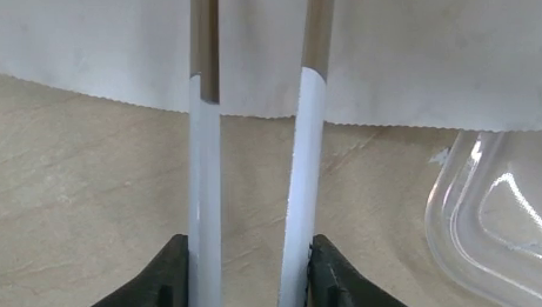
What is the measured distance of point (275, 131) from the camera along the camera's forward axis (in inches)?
7.78

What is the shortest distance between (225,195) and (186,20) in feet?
0.230

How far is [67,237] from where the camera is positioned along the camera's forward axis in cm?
20.0

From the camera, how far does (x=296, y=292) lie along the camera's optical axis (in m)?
0.144

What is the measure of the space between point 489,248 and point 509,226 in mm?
11

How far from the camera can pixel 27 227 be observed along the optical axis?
201 mm

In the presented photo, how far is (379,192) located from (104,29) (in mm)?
126

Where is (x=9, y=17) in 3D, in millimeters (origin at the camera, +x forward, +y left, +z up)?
(206, 106, 55)

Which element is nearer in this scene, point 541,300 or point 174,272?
point 174,272

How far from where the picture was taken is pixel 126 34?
0.204m

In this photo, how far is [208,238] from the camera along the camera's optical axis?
0.148 meters

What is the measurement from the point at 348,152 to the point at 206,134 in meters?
0.065

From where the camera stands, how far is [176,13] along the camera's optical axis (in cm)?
20.3

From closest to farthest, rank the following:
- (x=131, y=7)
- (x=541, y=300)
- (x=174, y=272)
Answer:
(x=174, y=272) < (x=541, y=300) < (x=131, y=7)

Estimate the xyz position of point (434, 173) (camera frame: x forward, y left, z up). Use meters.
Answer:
(0.191, -0.061, -0.008)

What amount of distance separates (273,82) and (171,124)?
43 millimetres

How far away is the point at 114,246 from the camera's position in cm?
19.8

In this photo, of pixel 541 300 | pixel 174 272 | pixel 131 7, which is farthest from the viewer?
pixel 131 7

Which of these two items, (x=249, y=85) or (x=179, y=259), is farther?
(x=249, y=85)

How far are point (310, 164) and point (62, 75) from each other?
0.114m

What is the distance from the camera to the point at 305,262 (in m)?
0.145

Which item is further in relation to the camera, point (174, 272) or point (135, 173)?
point (135, 173)

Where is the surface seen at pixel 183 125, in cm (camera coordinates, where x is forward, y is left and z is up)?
(20.1, 3.4, 1.1)
